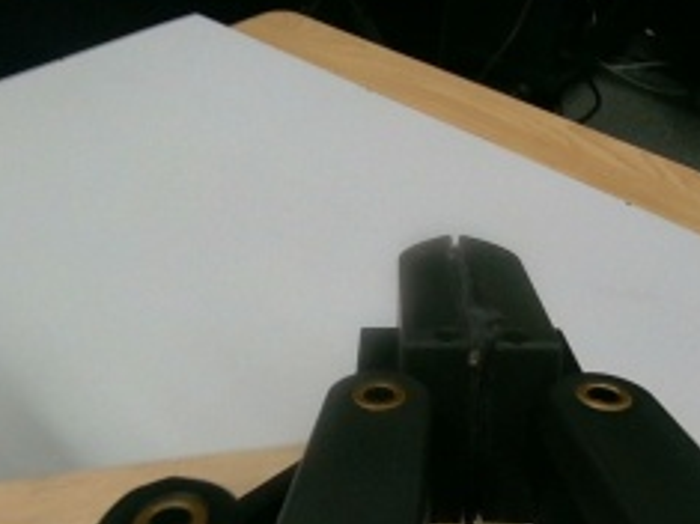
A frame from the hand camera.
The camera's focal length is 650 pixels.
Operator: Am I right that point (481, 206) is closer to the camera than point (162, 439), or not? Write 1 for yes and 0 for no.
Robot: 0
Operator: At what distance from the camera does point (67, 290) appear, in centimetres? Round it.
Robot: 32
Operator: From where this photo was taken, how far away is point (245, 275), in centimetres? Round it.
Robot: 32
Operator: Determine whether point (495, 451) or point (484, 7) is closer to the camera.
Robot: point (495, 451)
